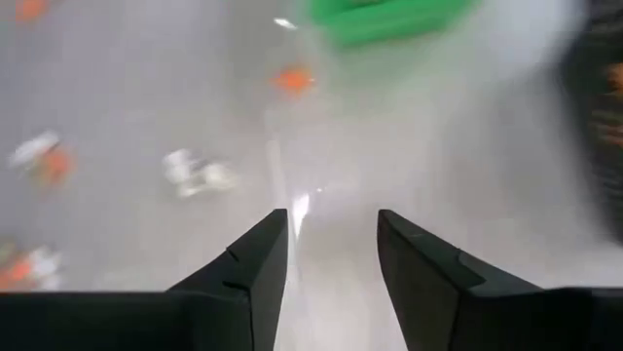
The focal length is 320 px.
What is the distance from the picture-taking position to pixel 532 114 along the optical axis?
0.691 ft

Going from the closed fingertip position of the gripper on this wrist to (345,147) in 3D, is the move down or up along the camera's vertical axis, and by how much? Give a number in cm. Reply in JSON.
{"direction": "up", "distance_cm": 3.7}

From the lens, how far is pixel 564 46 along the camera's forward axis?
210mm

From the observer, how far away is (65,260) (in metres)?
0.263

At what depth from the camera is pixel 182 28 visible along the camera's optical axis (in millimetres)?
266

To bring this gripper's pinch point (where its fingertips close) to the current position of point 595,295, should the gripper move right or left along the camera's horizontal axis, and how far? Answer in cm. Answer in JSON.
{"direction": "right", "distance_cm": 2.3}

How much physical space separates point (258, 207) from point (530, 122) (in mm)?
197

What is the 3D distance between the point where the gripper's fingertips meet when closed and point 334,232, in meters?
0.120

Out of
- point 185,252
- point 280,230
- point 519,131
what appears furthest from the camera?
point 185,252

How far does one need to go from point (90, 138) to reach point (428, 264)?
11.76 inches

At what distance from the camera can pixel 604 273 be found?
0.194 meters

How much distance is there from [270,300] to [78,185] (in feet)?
0.887

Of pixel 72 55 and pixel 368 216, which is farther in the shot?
pixel 72 55

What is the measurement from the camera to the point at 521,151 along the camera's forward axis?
0.688 feet

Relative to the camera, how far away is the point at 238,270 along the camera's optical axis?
65mm

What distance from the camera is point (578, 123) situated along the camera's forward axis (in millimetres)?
190

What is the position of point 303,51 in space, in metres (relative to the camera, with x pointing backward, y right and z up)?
(-0.244, -0.005, 0.094)

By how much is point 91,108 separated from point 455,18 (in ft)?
0.985

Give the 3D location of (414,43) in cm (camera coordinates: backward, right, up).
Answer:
(-23.0, 7.6, 9.5)

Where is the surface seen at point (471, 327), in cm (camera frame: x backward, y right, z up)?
(-5.8, 3.0, -2.8)

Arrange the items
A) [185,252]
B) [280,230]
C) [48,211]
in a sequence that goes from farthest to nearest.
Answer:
[48,211] > [185,252] > [280,230]

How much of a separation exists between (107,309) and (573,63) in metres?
0.253

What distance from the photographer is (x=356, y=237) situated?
0.732 feet

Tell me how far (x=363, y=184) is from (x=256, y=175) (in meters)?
0.080

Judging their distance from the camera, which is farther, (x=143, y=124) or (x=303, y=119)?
(x=143, y=124)

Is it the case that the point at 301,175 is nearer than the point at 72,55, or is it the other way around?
the point at 301,175

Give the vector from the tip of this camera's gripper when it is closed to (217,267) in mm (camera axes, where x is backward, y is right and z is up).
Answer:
(43, -30, -1)
